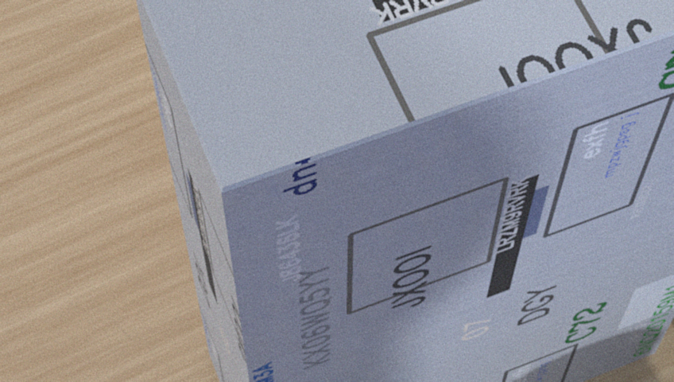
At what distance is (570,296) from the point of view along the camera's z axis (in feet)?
1.497

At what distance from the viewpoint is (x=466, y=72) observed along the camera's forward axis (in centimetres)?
32.5

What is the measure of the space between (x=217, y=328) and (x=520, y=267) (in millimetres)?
103

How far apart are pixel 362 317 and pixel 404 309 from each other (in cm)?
1.4

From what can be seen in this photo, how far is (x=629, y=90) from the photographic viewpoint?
346 mm

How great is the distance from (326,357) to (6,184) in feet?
0.710

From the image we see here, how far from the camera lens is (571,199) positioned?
1.278 ft

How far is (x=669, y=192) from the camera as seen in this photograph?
0.413 meters

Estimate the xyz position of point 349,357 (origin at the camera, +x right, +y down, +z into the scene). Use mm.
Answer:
(4, 49, 426)

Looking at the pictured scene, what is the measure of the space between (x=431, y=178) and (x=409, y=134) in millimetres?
26

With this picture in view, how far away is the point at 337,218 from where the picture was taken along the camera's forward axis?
1.128 ft

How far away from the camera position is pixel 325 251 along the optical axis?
35.7 centimetres

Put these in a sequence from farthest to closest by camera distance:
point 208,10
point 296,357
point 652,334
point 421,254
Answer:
point 652,334
point 296,357
point 421,254
point 208,10

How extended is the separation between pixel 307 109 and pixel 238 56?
0.021 metres

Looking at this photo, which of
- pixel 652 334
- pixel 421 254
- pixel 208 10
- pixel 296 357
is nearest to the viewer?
pixel 208 10

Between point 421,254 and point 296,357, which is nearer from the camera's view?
point 421,254

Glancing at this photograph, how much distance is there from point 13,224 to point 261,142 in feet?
0.930

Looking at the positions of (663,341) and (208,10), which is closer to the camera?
(208,10)

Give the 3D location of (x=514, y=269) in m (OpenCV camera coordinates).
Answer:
(0.051, 0.023, 0.417)

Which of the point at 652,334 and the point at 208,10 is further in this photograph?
the point at 652,334

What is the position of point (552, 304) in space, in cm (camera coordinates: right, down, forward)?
(6.8, 3.6, 45.6)

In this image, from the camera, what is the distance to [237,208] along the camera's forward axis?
1.050ft

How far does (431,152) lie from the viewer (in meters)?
0.334
